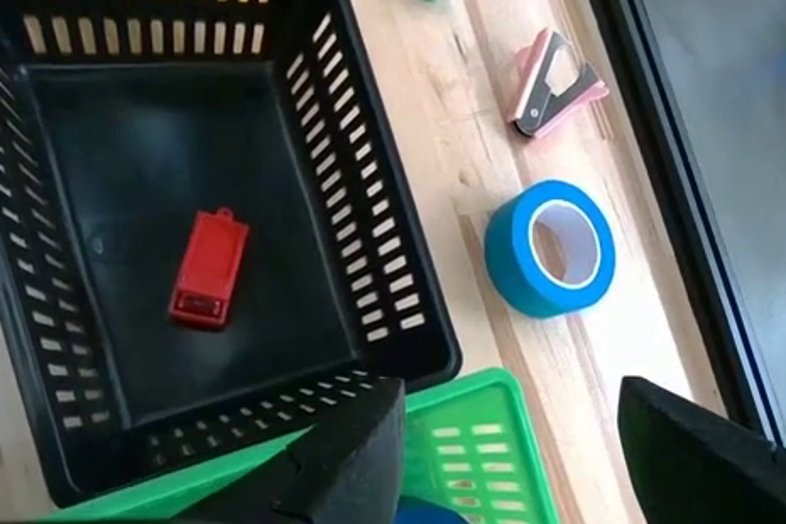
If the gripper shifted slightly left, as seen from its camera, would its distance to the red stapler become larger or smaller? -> smaller
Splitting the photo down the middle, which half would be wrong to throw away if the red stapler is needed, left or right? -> left
